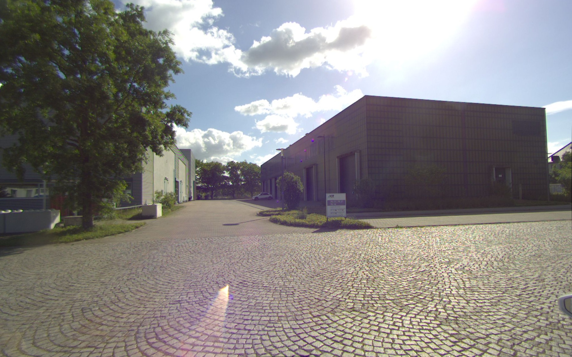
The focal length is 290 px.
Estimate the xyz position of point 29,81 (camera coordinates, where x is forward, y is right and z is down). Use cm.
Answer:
(865, -764, -280)

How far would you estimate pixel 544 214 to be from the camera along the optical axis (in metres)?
15.2

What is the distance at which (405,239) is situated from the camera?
8762mm

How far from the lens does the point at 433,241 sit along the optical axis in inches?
325

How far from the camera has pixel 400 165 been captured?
29140 millimetres

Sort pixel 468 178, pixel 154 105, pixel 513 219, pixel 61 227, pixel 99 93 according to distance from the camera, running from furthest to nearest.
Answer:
pixel 468 178 > pixel 513 219 > pixel 61 227 > pixel 154 105 > pixel 99 93

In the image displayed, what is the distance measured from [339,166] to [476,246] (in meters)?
27.2

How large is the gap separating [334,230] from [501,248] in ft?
16.3

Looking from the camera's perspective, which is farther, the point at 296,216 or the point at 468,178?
the point at 468,178

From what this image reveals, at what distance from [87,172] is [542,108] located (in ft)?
146

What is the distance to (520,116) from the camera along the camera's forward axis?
33.3m

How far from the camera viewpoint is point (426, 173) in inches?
970

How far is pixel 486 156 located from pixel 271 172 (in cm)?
5052

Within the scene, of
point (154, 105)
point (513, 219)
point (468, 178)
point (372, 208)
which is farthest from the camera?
point (468, 178)

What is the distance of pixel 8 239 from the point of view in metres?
9.27

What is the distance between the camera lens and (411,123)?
2974 centimetres

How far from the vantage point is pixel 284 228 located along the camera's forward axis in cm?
1134

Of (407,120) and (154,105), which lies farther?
(407,120)

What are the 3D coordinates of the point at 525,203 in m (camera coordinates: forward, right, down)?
(22.33, 18.05, 1.70)

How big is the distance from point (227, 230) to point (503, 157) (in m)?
33.8

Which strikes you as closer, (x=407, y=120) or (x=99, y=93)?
(x=99, y=93)

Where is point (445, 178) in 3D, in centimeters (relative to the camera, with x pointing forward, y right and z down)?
(2658, 1427, -21)

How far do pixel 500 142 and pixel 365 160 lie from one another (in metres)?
16.6
